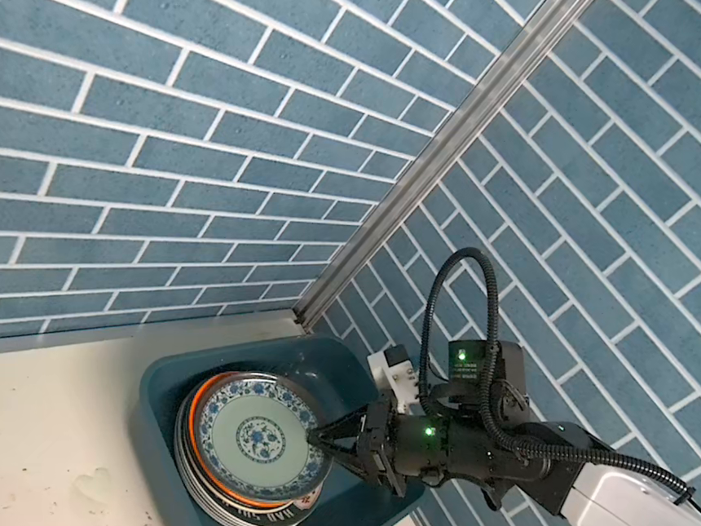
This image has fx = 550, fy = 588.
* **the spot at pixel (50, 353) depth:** 0.559 m
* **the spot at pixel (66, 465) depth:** 0.495 m
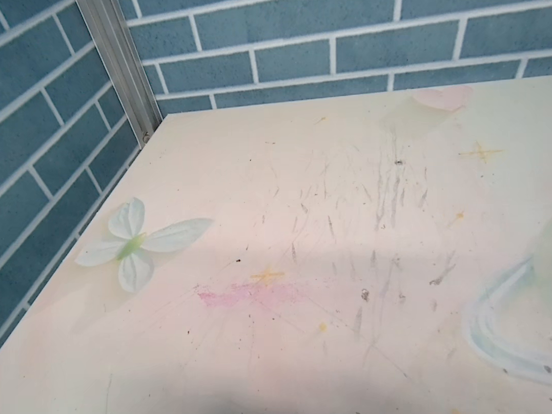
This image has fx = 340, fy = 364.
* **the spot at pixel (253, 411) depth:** 0.165 m
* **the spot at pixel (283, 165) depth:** 0.332 m
